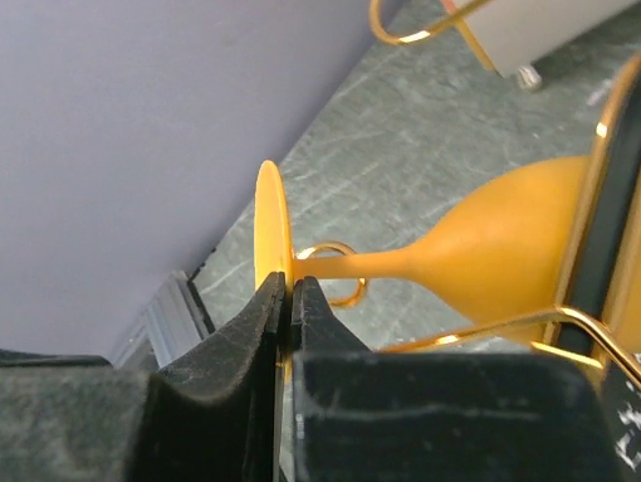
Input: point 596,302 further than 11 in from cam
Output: No.
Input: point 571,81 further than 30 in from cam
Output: No.
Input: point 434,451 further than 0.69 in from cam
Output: Yes.
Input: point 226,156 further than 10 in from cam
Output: Yes.
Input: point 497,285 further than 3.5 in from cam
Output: Yes.
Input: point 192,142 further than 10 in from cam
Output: Yes.
